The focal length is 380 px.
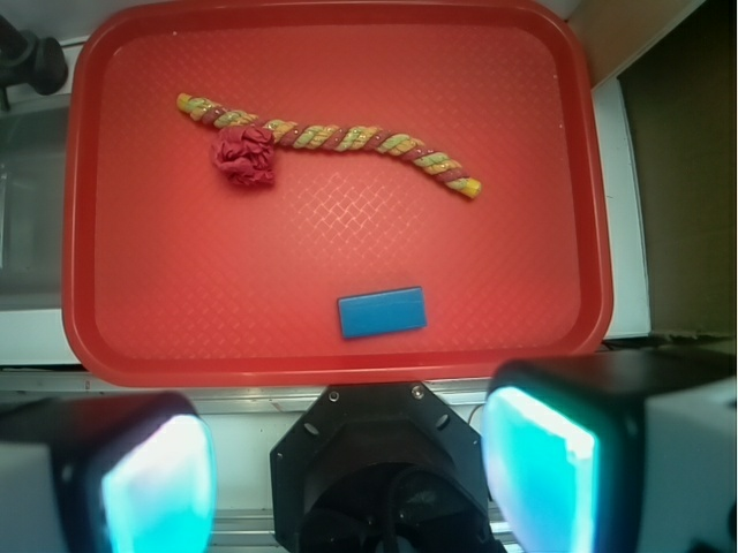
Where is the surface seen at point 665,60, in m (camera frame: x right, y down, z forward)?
(0.236, -0.166, 0.253)

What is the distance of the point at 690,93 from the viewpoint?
9.29 inches

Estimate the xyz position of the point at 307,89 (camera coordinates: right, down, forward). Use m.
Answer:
(-0.034, -0.152, 0.296)

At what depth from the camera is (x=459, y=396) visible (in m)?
0.285

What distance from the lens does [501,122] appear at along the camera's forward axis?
300mm

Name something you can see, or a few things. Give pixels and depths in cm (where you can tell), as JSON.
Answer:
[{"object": "crumpled red ball", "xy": [245, 157], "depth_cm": 25.8}, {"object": "multicolored rope", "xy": [345, 141]}, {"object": "small blue block", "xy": [383, 312], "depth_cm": 27.6}, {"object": "red tray", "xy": [345, 356], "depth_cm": 28.4}]

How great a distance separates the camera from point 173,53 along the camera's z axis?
0.295 m

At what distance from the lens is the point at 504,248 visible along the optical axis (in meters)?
0.292

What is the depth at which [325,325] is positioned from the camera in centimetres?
28.5

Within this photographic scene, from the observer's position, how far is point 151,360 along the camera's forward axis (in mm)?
280

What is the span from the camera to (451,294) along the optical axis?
289 mm

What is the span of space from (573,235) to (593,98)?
123 mm

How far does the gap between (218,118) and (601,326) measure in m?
0.331

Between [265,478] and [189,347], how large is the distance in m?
0.114

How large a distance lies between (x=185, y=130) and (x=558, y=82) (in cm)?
30.7
